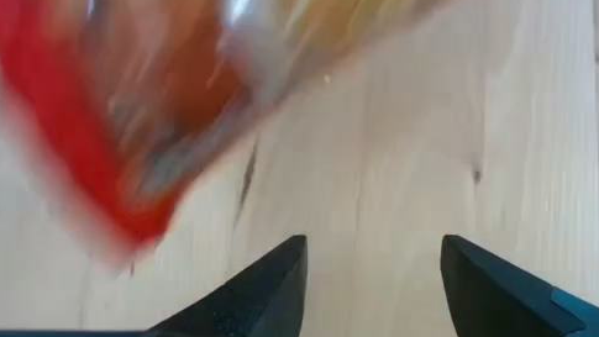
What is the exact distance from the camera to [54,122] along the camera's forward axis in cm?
16.5

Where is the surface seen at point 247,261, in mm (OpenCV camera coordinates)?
(-19, 34, 149)

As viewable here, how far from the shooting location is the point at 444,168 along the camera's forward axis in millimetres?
153

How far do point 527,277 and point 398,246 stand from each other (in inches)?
2.89

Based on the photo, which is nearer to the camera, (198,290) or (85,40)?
(198,290)

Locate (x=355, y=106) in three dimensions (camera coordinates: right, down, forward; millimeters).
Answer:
(23, -25, 161)

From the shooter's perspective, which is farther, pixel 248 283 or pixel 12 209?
pixel 12 209

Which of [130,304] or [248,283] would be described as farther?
[130,304]

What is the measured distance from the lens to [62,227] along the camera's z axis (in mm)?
155

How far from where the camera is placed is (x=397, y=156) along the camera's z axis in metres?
0.155

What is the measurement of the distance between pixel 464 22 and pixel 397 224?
0.092 meters

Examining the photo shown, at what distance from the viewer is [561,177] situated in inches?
5.89

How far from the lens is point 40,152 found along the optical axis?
0.534 ft

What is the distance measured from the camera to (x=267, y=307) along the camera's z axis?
68 millimetres

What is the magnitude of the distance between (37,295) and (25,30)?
107mm

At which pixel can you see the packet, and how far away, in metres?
(172, 90), 0.166 metres

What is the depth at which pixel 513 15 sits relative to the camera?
0.166m

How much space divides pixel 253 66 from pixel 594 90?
143mm
